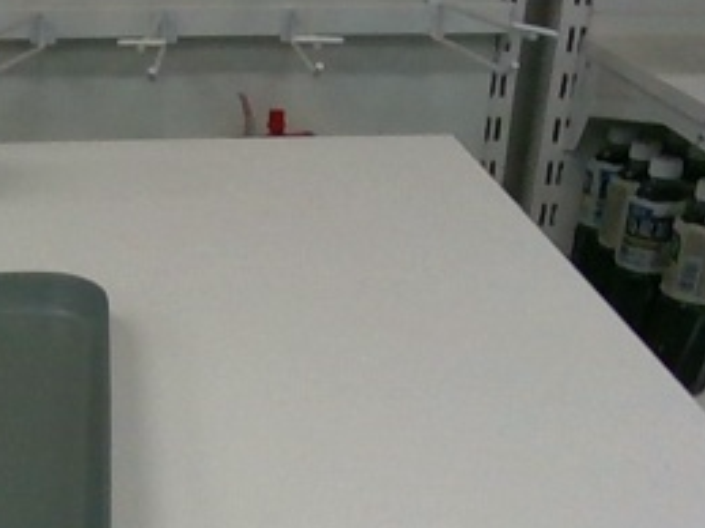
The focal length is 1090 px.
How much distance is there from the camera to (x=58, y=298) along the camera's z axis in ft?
1.613

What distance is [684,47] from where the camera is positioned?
3.971 ft

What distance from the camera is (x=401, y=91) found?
1.267 m

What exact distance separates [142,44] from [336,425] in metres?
0.837

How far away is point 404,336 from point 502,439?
0.310 feet

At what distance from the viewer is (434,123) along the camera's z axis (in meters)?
1.293

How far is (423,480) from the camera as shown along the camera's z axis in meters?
0.395

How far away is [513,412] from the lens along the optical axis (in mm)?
447

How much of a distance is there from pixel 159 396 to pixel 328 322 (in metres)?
0.106

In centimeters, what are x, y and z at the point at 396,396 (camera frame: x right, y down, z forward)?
(1.7, 5.5, 45.3)

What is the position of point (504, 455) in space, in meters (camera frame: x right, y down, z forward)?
(0.056, 0.072, 0.416)

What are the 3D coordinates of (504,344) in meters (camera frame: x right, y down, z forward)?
(0.067, 0.037, 0.508)

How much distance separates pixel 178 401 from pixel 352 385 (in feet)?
0.243

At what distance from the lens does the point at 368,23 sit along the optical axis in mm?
1225

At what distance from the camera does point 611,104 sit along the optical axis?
3.942ft

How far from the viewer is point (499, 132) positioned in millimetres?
1305

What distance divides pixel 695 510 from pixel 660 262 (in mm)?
756

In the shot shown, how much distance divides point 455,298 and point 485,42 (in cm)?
76.1
